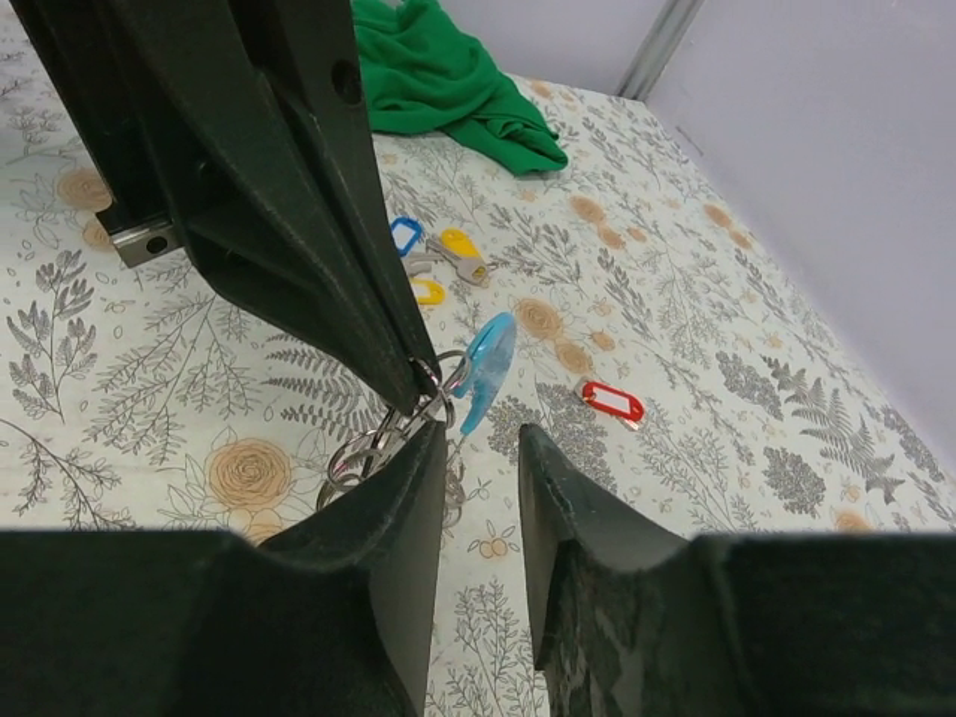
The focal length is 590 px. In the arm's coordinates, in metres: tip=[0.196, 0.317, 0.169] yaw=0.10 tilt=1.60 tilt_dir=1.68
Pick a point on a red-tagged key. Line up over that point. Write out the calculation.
Red-tagged key: pixel (602, 396)
Where the gripper would land: (353, 627)
Error right in the image ≈ 0.149 m
Error up in the image ≈ 0.172 m
Image right, in the arm's axes = (cos(yaw), sin(yaw)) = (cos(0.10), sin(0.10)) = (0.995, 0.100)
Image up, in the arm's axes = (-sin(yaw), cos(yaw)) = (-0.100, 0.995)
Move = error right × image right + error up × image up = 0.149 × (0.995, 0.100) + 0.172 × (-0.100, 0.995) = (0.131, 0.186) m
Target = tip + move = (0.196, 0.317) + (0.131, 0.186) = (0.327, 0.503) m
Length of the move = √(0.131² + 0.186²) = 0.228 m
Lined up already (within 0.02 m)? 0.228 ≥ 0.02, so no
